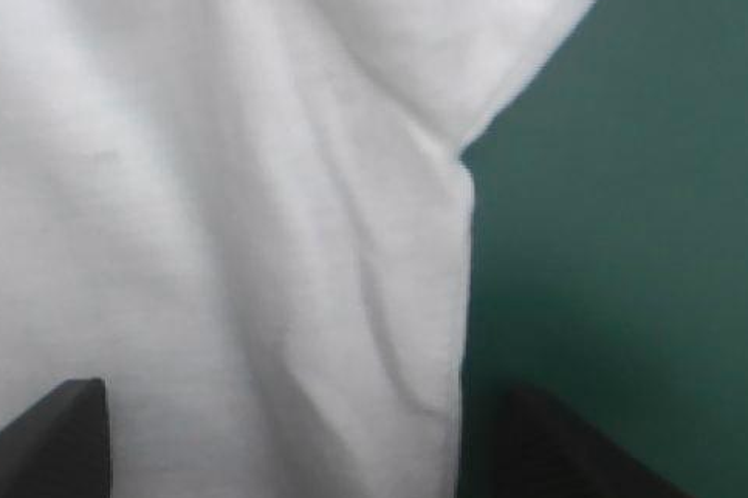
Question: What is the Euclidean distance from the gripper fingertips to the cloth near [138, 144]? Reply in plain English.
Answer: The gap is 2.1in.

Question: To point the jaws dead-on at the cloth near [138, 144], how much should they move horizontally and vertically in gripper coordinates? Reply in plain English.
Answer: It's 1.1in left and 1.7in up in the gripper's frame.

